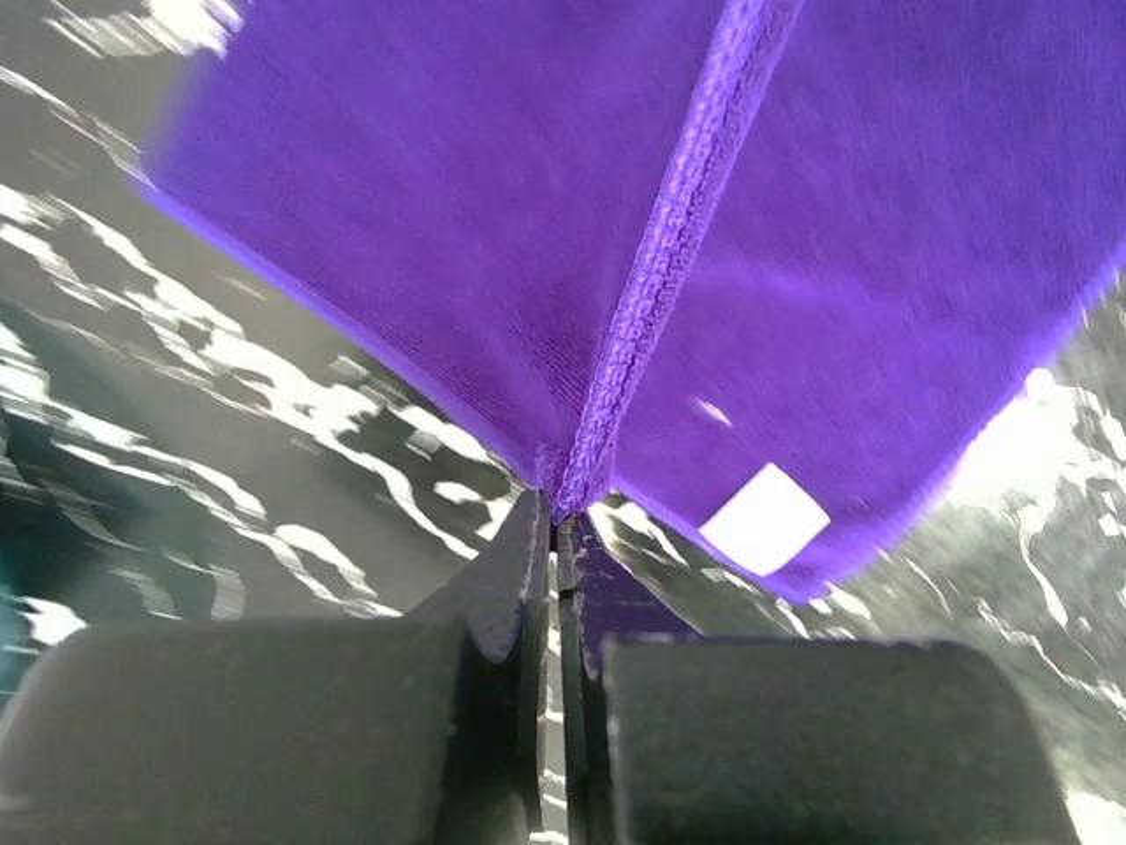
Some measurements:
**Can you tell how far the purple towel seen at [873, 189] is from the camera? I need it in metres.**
It's roughly 0.226 metres from the lens.

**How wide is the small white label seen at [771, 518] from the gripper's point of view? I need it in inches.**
Close to 1.4 inches.

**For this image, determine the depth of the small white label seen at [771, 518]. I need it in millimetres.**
I'd say 247 millimetres.

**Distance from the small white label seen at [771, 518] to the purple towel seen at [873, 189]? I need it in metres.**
I'd say 0.117 metres.

